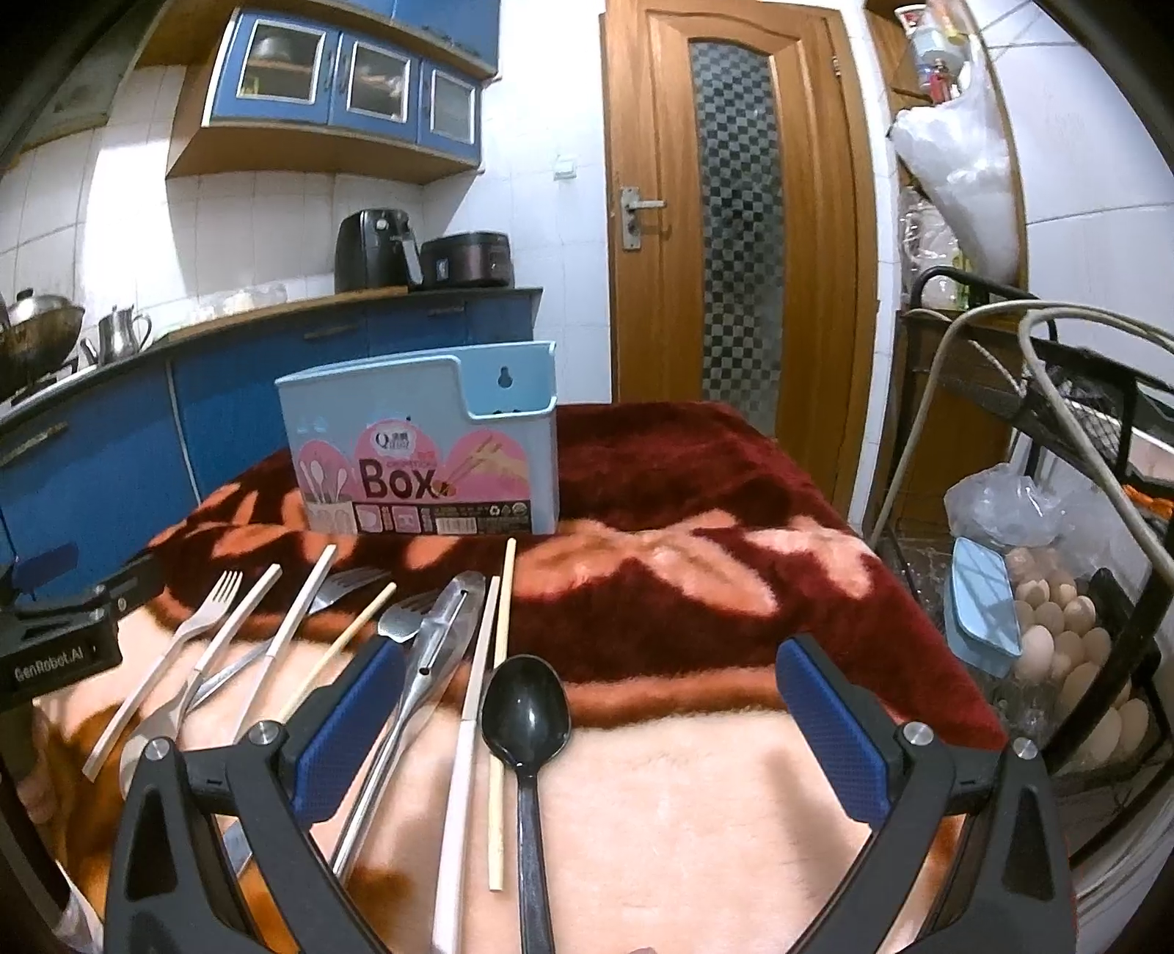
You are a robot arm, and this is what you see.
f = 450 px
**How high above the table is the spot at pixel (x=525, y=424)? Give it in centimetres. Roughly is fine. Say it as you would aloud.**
six centimetres

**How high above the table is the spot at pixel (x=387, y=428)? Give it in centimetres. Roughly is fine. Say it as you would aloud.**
seven centimetres

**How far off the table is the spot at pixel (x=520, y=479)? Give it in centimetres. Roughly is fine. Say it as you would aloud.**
three centimetres

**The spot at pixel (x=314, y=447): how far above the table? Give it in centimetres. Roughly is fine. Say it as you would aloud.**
six centimetres

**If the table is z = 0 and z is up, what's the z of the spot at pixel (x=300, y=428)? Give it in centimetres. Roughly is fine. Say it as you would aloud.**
seven centimetres

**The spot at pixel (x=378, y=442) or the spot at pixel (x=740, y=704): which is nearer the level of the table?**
the spot at pixel (x=740, y=704)

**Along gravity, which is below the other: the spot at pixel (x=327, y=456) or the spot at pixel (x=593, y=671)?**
the spot at pixel (x=593, y=671)

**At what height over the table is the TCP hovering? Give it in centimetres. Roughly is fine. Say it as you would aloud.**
four centimetres

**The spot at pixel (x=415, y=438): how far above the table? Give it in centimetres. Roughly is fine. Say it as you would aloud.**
six centimetres

